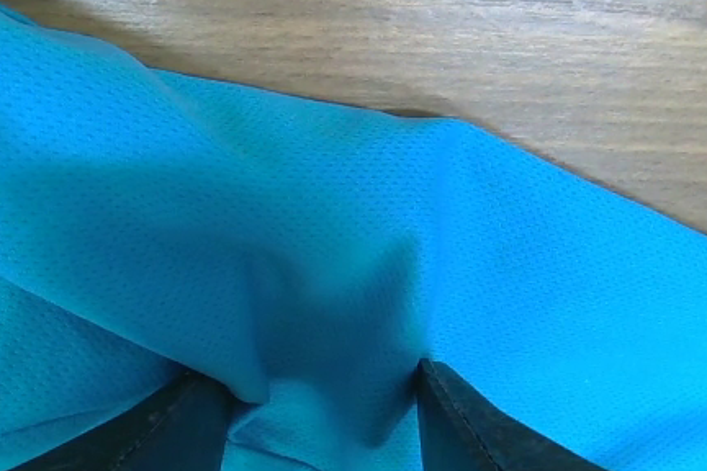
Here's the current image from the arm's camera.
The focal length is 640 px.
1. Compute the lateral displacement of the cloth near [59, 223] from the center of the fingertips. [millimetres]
left 46
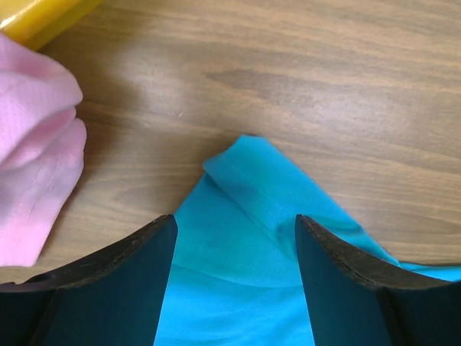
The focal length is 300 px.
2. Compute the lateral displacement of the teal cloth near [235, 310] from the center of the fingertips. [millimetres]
left 2
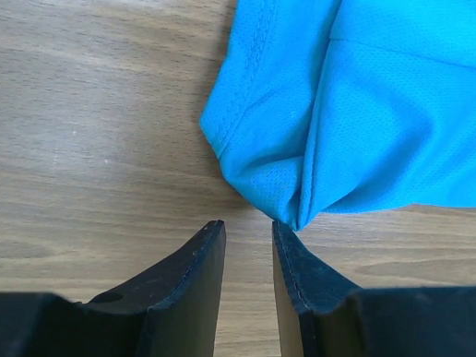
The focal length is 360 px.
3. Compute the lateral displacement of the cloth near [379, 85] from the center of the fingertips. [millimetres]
right 49
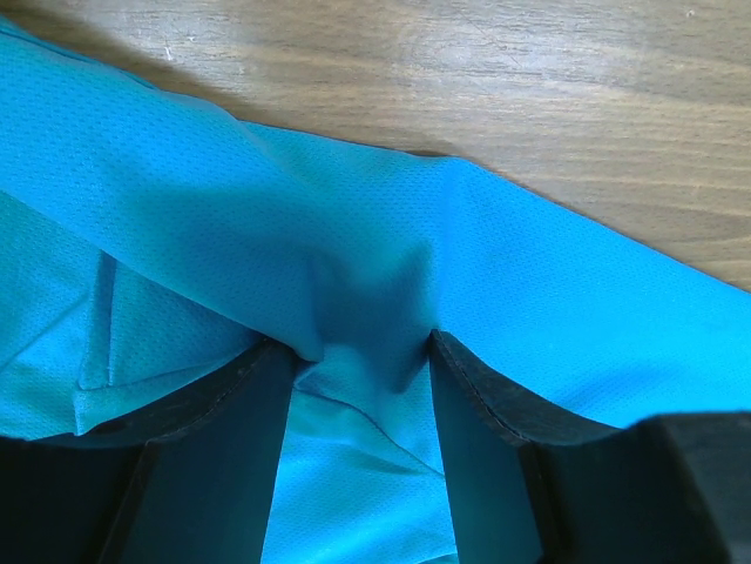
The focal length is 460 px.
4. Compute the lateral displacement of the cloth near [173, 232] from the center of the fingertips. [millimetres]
left 46
